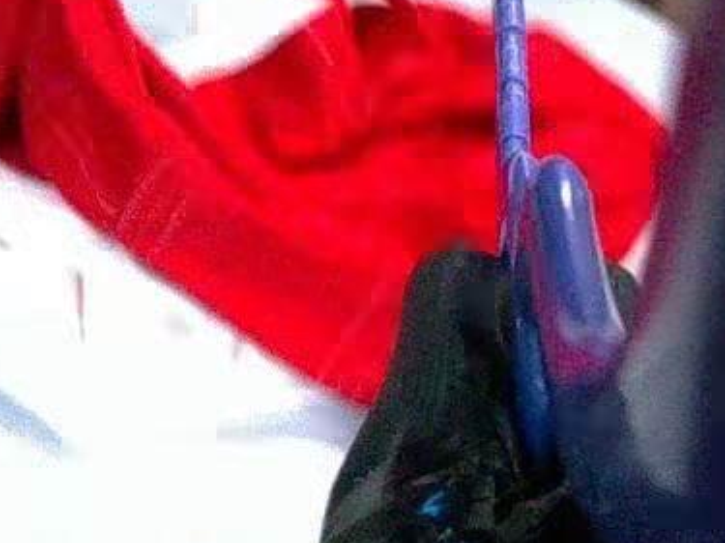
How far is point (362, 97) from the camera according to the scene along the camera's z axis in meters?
0.339

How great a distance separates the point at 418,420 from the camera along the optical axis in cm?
6.4

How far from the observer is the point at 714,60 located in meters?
0.052

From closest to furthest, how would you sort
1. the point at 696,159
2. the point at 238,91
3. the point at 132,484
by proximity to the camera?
the point at 696,159
the point at 132,484
the point at 238,91

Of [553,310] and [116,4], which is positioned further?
[116,4]

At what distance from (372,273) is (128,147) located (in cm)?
10.0

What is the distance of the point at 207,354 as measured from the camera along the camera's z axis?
0.292m

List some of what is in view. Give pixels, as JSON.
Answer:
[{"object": "hanger wire", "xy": [503, 78]}]

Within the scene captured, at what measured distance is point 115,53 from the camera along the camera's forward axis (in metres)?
0.306

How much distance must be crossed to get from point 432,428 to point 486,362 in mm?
10

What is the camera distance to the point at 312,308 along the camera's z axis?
11.69 inches

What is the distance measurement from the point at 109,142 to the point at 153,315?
6.7cm

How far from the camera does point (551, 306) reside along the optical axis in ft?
0.220

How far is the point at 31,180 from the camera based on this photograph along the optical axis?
316 millimetres

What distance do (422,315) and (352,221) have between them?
234 mm

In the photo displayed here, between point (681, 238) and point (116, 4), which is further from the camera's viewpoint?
point (116, 4)

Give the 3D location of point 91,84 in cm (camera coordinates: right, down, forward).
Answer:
(-9.9, -7.0, 30.0)

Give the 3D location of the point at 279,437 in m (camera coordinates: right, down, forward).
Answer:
(-0.029, 0.059, 0.285)
